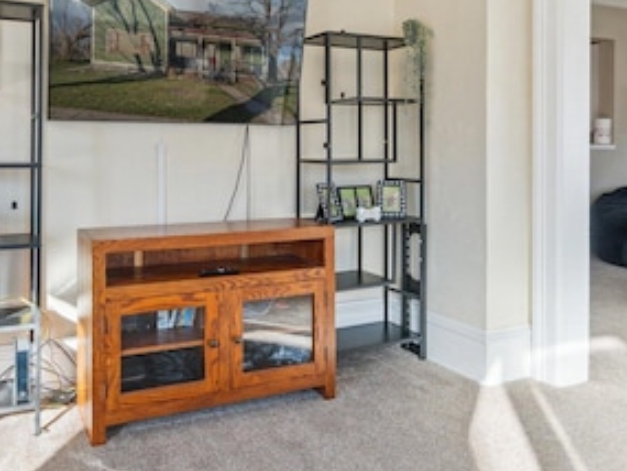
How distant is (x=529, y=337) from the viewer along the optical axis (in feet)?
10.9

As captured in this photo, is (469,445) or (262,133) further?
(262,133)

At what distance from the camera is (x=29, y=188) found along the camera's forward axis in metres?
2.88

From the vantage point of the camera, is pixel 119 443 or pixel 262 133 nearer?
pixel 119 443

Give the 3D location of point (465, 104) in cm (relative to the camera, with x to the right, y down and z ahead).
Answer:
(75, -66, 323)

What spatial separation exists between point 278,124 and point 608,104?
532cm

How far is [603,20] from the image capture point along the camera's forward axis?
706cm

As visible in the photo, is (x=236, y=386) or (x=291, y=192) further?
(x=291, y=192)

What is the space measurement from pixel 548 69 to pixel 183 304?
1964 millimetres

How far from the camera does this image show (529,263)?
129 inches

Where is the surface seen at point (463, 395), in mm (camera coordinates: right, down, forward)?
(662, 692, 3098)

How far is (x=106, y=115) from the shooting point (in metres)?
2.91

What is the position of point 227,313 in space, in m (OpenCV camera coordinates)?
(-0.36, 0.31, 2.77)

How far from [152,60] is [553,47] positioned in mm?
1862

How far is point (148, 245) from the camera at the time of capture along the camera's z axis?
2.60 m

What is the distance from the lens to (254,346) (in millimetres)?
2857

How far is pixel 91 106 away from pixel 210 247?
83 centimetres

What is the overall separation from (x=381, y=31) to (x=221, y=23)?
108 cm

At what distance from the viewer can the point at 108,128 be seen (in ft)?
9.91

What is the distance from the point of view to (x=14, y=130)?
2.82m

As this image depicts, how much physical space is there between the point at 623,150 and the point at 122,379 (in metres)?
6.62
